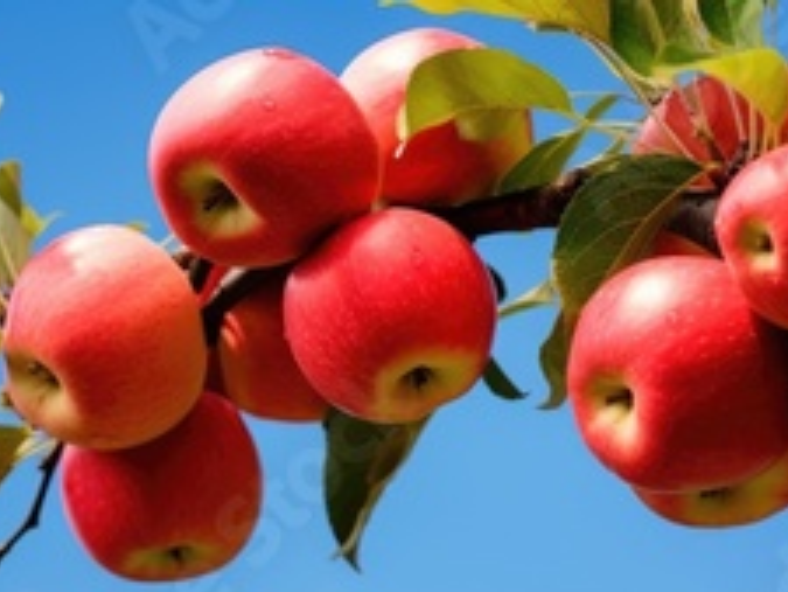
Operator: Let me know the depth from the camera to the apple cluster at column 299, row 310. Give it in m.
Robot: about 0.85 meters
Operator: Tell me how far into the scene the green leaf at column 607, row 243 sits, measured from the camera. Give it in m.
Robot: about 0.83 meters
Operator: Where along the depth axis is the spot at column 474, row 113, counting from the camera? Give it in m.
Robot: about 0.85 meters
